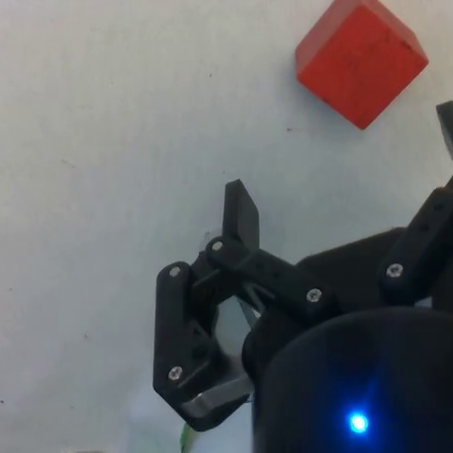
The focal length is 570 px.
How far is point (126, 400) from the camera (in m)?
0.54
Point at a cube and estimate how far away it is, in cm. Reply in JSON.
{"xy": [359, 57], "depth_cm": 29.2}
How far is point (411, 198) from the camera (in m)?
0.40
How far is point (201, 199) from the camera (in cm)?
40.5
